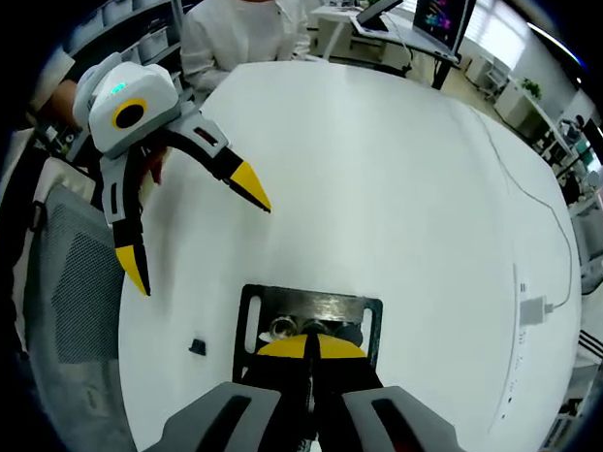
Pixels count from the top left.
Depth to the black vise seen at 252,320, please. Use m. About 0.179 m
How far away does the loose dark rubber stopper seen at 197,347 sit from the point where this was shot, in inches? About 6.3 in
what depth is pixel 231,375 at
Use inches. About 6.1 in
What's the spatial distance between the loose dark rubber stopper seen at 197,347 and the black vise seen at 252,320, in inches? About 2.6 in
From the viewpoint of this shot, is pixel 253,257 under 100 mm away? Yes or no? No
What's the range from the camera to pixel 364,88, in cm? About 33.3 cm
